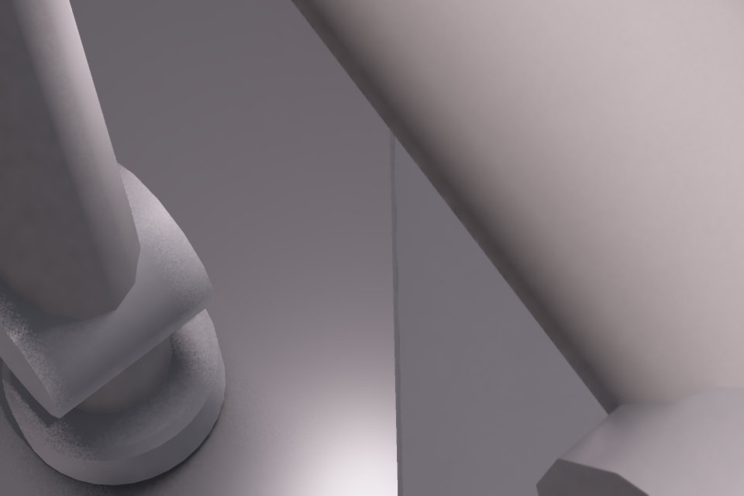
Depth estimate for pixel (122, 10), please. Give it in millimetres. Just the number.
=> 930
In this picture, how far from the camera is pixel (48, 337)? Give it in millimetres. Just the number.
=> 698
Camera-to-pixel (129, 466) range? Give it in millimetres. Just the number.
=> 782
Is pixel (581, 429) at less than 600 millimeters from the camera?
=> Nope.
